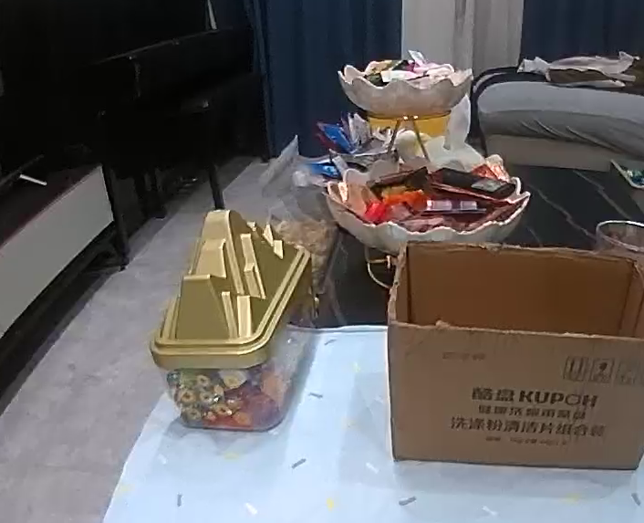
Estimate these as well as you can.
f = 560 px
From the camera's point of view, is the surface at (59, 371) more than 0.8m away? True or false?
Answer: true
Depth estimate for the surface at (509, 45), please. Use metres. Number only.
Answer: 2.62
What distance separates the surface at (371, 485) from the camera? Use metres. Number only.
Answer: 0.46
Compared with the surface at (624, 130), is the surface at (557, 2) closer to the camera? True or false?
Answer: false
